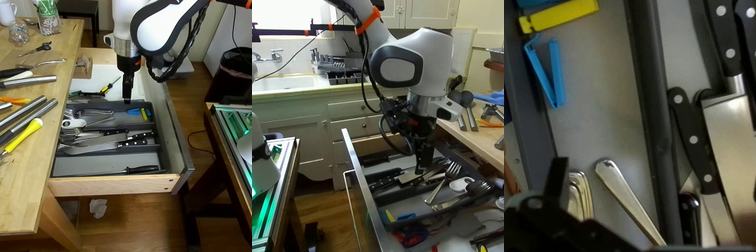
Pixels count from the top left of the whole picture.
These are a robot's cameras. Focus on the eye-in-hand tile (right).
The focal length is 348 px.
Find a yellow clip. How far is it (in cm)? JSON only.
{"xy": [560, 13], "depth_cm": 27.8}
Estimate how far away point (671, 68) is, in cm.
30.5
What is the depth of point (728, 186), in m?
0.315
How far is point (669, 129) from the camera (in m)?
0.295
